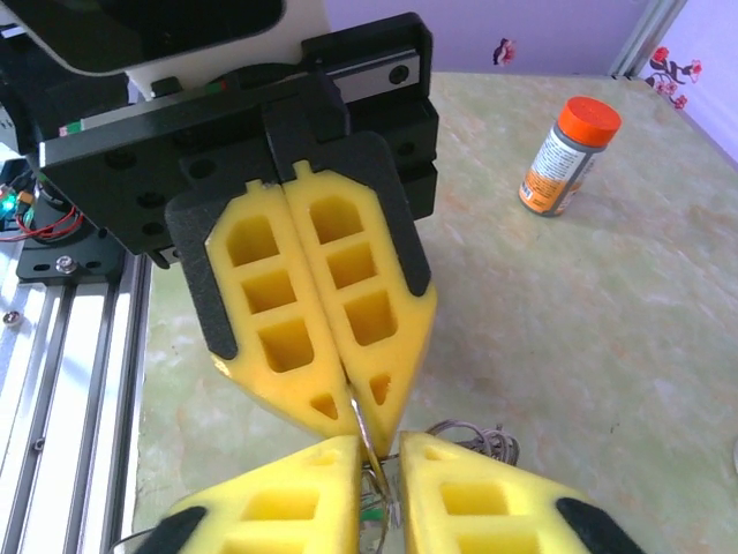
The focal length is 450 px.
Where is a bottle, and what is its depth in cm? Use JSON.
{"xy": [588, 124], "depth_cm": 38.6}
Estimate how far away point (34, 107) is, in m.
0.274
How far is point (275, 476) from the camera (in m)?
0.072
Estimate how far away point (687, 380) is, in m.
0.372
